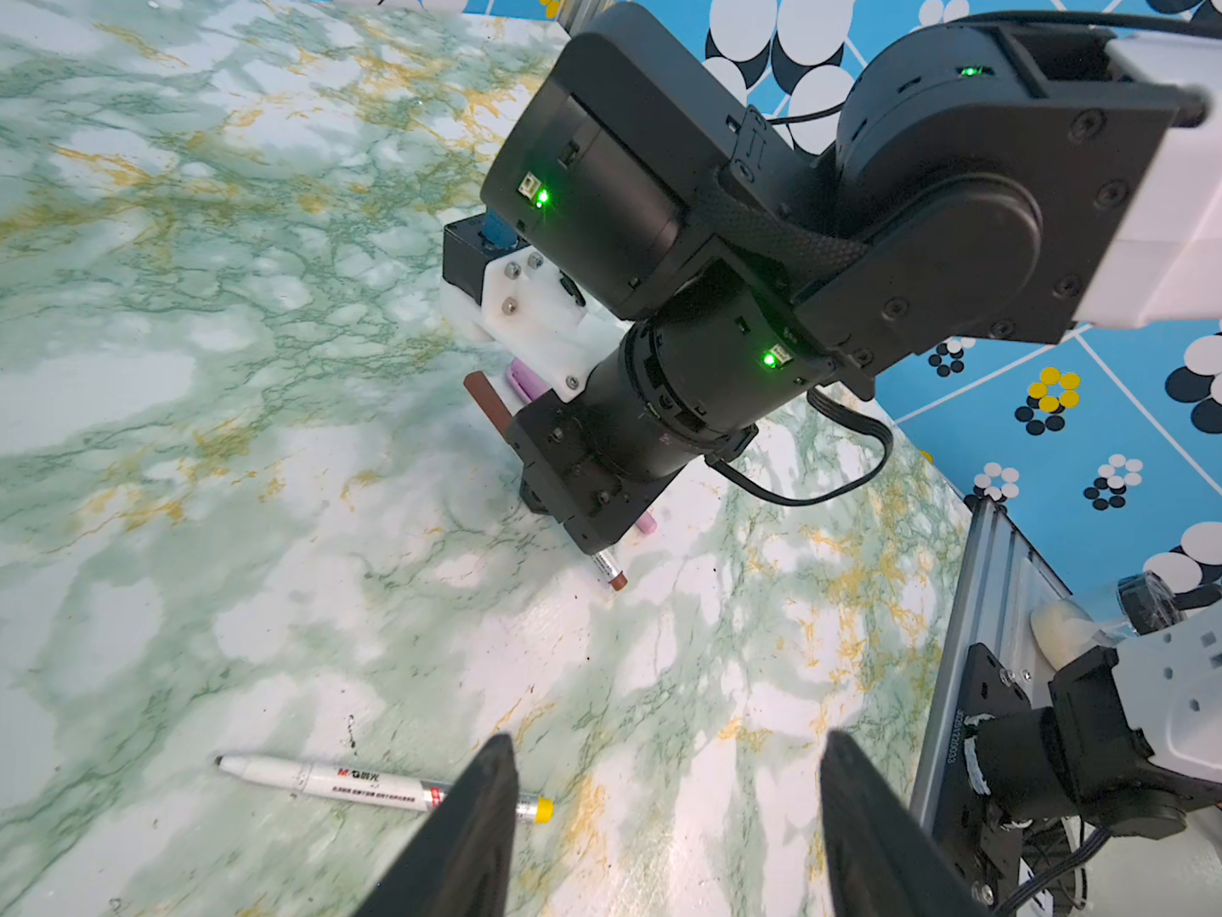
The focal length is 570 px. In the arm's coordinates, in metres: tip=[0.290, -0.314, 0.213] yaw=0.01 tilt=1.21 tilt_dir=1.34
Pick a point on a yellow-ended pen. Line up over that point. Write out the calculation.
Yellow-ended pen: at (344, 781)
Going straight down, the gripper lands at: (394, 861)
Error right in the picture ≈ -0.027 m
Error up in the picture ≈ 0.022 m
Picture right, in the arm's axes = (cos(yaw), sin(yaw)) = (cos(0.01), sin(0.01)) = (1.000, 0.010)
Picture up, in the arm's axes = (-sin(yaw), cos(yaw)) = (-0.010, 1.000)
Move = error right × picture right + error up × picture up = -0.027 × (1.000, 0.010) + 0.022 × (-0.010, 1.000) = (-0.027, 0.022) m
New position = tip + move = (0.290, -0.314) + (-0.027, 0.022) = (0.263, -0.292) m
Length of the move = √((-0.027)² + 0.022²) = 0.035 m
Already lined up (within 0.02 m)? 0.035 ≥ 0.02, so no
